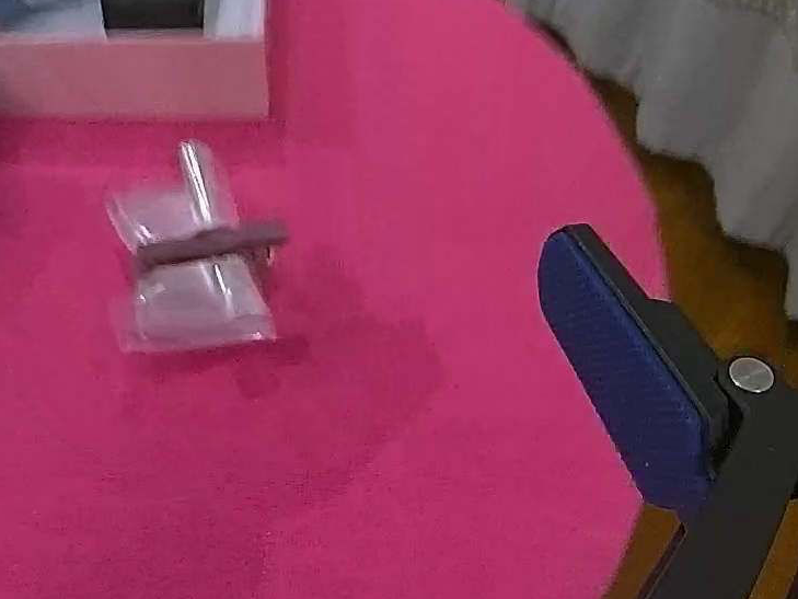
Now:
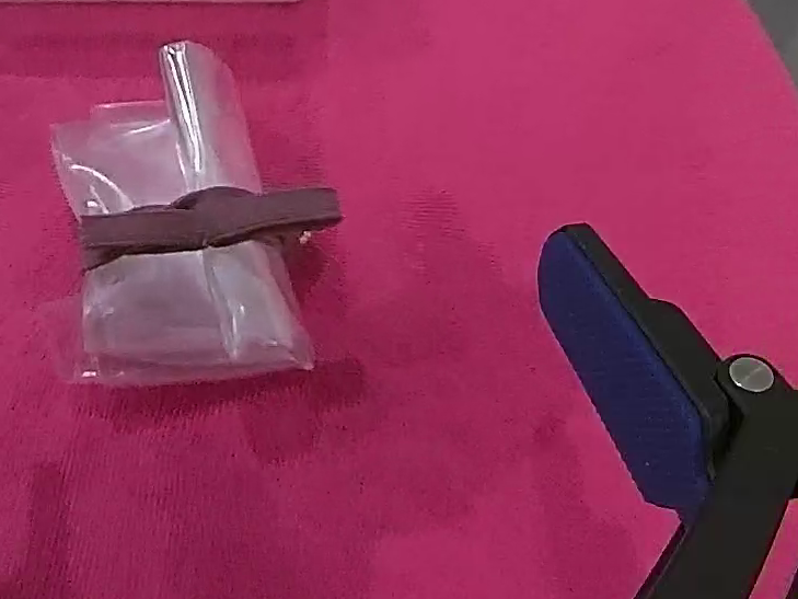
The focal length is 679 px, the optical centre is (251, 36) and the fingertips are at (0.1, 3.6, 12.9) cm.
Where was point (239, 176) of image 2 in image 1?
[231, 222]
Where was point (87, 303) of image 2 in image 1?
[137, 299]
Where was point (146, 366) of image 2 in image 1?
[174, 339]
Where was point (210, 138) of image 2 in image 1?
[213, 201]
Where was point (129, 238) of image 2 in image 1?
[161, 255]
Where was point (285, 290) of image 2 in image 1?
[260, 291]
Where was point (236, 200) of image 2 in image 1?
[228, 234]
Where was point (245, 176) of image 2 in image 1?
[234, 222]
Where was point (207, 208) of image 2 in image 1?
[210, 237]
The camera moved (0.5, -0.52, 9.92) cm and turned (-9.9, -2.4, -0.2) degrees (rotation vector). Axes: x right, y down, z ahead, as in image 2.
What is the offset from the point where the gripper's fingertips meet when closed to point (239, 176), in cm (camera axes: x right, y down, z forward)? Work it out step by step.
Same point in image 1: (231, 222)
Lens distortion: too large to triangulate
Depth by eye ≈ 14.0 cm
Right of the camera = (x - centre x) · depth / focal length = (239 - 251) · 14.0 / 679 = -0.2 cm
Down from the camera = (y - centre y) · depth / focal length = (176 - 36) · 14.0 / 679 = 2.9 cm
From the fingertips = (right, down, depth) - fingertips = (-0.2, 2.9, 14.0) - (0.1, 3.6, 12.9) = (-0.3, -0.7, 1.1) cm
Between the fingers? maybe
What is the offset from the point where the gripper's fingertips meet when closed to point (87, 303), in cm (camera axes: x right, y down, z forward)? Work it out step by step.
Same point in image 1: (137, 299)
Lens distortion: noticeable, but triangulation still works here
Without the rotation = (137, 299) rotated by (9.9, 2.4, 0.2) degrees = (170, 170)
Parallax in y = 170 - 303 = -133 px
Pixels from centre = 170 - 36 = 134 px
Depth = (focal length · move down - pixels from centre · move ahead) / parallax = (679 · (-0.52) - 134 · 9.92) / (-133) = (-353.08 - 1329.28) / (-133) = -1682.36 / (-133) = 12.6 cm
Right of the camera ≈ -3.3 cm
Down from the camera ≈ 5.4 cm
From the fingertips = (right, down, depth) - fingertips = (-3.3, 5.4, 12.6) - (0.1, 3.6, 12.9) = (-3.4, 1.8, -0.3) cm
Between the fingers? maybe
